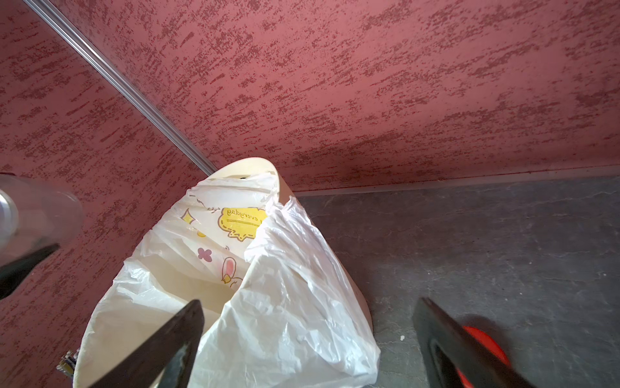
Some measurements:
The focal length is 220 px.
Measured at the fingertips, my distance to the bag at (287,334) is 8.4 cm.
